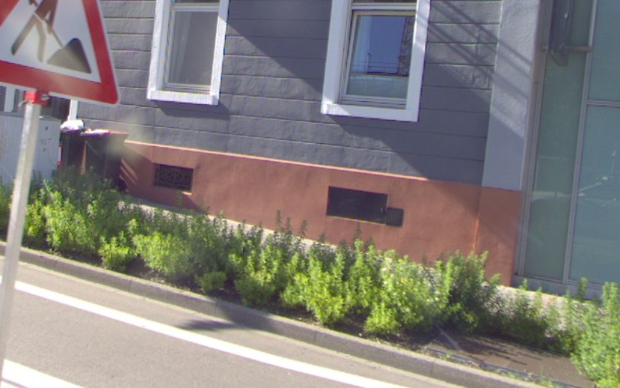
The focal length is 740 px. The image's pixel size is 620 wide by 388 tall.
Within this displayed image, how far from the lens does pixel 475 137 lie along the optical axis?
1055 centimetres

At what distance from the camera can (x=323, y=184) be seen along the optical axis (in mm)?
11431

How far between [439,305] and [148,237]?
3.13 metres

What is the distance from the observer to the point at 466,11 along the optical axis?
1057 centimetres

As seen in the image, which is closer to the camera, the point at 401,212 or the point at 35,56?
the point at 35,56

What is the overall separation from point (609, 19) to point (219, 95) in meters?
5.81

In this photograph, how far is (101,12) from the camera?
9.22 ft

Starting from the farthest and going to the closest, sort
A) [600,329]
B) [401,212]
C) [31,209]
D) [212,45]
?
1. [212,45]
2. [401,212]
3. [31,209]
4. [600,329]

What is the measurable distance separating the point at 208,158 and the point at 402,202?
11.0ft

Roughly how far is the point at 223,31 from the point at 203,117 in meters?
1.42

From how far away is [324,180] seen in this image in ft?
37.4

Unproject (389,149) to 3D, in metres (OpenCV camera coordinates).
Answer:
(1.14, -0.63, 11.04)

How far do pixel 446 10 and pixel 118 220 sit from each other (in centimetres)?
552

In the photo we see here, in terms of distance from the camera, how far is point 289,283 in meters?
7.31

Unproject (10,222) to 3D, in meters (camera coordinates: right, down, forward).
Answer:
(-3.55, 0.33, 8.43)

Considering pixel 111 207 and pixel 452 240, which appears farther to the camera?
pixel 452 240

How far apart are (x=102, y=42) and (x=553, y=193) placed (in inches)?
338

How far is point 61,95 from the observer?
8.84 ft

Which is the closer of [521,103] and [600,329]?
[600,329]

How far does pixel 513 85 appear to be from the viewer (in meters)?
10.3

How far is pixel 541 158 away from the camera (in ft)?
34.2

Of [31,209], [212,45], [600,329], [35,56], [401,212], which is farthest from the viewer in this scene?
[212,45]

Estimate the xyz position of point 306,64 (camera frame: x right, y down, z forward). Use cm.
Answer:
(-6, -194, 1151)
